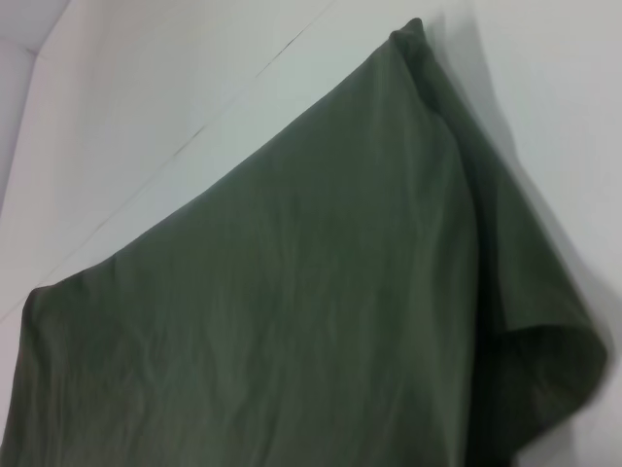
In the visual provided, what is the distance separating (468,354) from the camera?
0.709 ft

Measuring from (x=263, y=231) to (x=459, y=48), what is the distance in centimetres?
15.2

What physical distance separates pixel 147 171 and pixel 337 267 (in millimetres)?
298

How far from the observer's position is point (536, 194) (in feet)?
0.739

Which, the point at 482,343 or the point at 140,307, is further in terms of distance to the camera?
the point at 140,307

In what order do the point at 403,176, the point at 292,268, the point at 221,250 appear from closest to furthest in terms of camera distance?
the point at 403,176
the point at 292,268
the point at 221,250

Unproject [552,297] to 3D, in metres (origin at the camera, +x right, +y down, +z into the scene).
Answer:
(0.081, 0.021, 0.205)

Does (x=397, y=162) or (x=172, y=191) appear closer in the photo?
(x=397, y=162)

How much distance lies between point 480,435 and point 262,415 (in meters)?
0.123

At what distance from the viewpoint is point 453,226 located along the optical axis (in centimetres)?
23.7

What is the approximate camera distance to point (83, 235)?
614 mm

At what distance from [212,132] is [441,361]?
11.55 inches

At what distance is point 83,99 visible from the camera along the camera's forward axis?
2.585ft

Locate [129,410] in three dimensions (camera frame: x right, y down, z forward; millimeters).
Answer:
(-129, 119, 409)

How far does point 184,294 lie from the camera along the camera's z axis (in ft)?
1.327

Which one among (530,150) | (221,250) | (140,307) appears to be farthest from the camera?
(140,307)

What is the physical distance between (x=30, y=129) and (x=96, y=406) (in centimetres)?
69.4

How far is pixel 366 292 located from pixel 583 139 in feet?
0.365

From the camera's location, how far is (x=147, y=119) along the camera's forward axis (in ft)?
1.891

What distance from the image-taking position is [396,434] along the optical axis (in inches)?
9.15

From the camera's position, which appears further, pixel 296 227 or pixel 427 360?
pixel 296 227

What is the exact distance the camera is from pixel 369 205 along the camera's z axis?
0.953 feet

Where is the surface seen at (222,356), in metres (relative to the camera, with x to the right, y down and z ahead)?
(-0.055, 0.070, 0.345)
